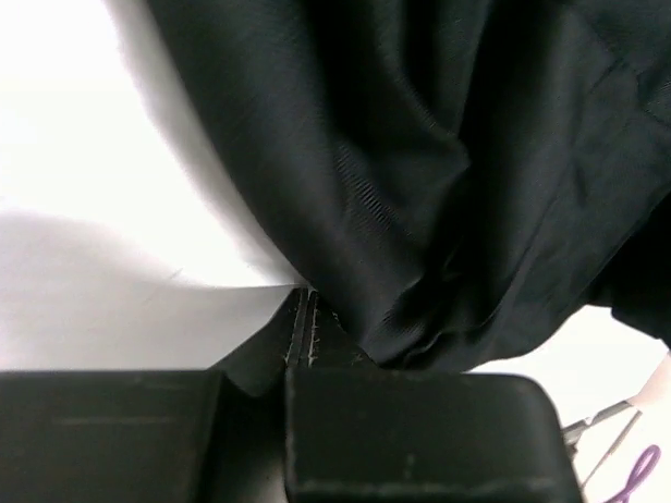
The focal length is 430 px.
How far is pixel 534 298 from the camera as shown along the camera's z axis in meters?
0.201

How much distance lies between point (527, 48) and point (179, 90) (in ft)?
0.323

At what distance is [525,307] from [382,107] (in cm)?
13.1

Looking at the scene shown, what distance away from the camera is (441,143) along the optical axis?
0.421 ft

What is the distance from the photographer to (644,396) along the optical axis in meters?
0.650

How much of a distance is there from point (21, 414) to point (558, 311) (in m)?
0.236

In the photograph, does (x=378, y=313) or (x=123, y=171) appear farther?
(x=378, y=313)

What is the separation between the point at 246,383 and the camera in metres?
0.070

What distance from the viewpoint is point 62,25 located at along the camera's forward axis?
0.076 m

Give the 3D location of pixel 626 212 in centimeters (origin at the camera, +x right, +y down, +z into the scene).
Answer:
(13.5, -1.8, 19.9)

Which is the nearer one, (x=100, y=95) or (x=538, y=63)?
(x=100, y=95)

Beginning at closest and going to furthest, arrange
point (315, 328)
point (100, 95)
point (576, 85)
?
point (100, 95) → point (315, 328) → point (576, 85)

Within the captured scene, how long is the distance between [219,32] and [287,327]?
0.222 ft

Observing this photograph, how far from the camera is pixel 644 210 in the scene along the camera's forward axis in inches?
8.05

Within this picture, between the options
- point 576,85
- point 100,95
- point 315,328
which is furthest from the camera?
point 576,85

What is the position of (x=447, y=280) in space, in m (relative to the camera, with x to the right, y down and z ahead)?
(0.043, 0.011, 0.165)

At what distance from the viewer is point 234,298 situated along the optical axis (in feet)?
0.426

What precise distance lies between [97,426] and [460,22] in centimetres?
12.2

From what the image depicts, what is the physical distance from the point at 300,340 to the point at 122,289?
1.92 inches

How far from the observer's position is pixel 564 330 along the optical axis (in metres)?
0.307

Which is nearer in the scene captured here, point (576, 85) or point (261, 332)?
point (261, 332)

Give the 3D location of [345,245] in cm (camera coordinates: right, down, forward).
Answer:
(0.3, -0.2, 12.8)

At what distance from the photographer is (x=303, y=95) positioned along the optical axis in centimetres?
10.3
